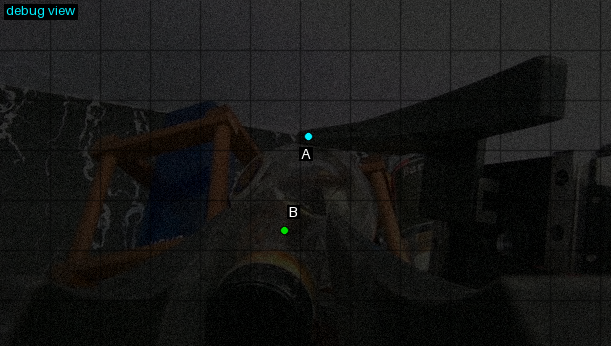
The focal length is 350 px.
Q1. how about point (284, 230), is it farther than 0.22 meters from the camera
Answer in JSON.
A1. {"result": false}

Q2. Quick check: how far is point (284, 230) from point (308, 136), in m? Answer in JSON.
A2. {"result_m": 0.065}

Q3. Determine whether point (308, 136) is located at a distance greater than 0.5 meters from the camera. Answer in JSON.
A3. {"result": false}

